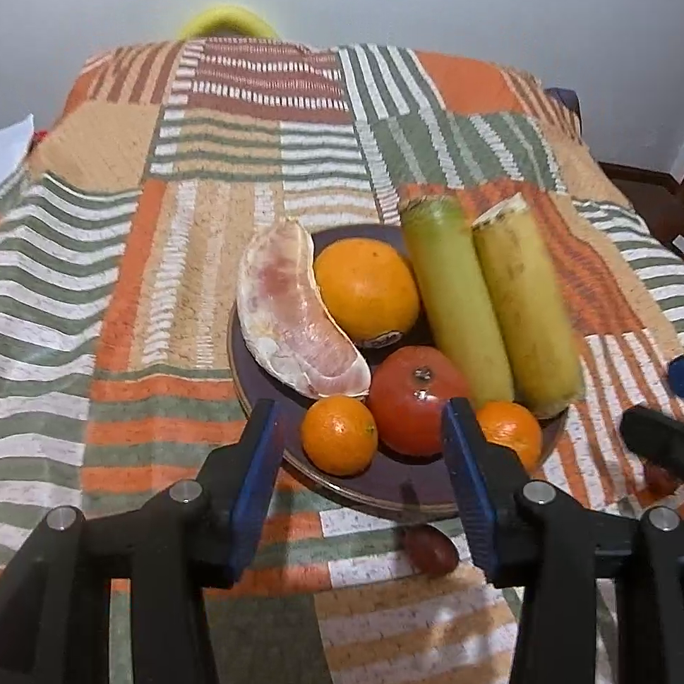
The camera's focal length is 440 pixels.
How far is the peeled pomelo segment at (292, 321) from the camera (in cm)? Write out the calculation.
Physical size ≈ 4.3 cm
Edge pixels: (245, 343), (326, 307)
Size in pixels = sqrt((326 - 245)^2 + (343 - 307)^2) = 89 px
Distance = focal length * physical size / size in pixels = 440 * 4.3 / 89 = 21.3 cm
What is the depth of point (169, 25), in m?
0.955
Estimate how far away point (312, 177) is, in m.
0.363
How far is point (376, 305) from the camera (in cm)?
21.2
